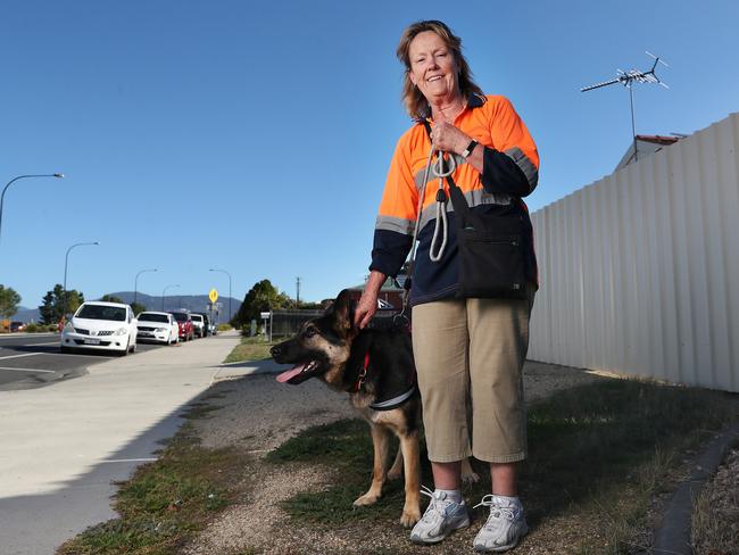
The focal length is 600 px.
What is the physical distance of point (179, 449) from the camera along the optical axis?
485cm

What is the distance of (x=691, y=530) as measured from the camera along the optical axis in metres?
2.18

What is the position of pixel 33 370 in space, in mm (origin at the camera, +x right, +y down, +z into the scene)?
(-6899, 1903, 12297)

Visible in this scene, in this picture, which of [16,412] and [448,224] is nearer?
[448,224]

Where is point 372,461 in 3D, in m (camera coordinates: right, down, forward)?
(0.02, 1.17, 3.81)

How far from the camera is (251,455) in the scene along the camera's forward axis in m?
4.52

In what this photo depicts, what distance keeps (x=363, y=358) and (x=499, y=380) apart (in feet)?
2.84

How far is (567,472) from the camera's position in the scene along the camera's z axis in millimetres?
3211

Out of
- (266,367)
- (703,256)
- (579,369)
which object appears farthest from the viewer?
(266,367)

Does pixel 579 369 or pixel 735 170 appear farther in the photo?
pixel 579 369

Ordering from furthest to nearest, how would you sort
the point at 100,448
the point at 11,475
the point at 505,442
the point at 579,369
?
the point at 579,369 → the point at 100,448 → the point at 11,475 → the point at 505,442

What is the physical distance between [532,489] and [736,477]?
948 millimetres

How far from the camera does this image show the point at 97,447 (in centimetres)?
510

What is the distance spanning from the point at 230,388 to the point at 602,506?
741 centimetres

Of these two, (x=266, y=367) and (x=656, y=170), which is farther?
(x=266, y=367)

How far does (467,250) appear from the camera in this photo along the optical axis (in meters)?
2.33

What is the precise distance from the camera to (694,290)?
244 inches

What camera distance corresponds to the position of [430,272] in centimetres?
252

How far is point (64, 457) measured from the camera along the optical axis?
15.5 ft

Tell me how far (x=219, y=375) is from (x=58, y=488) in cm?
743

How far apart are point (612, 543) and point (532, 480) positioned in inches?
39.6

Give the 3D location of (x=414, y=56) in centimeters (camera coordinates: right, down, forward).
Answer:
(20, -98, 266)

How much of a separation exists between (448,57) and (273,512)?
2.38 m
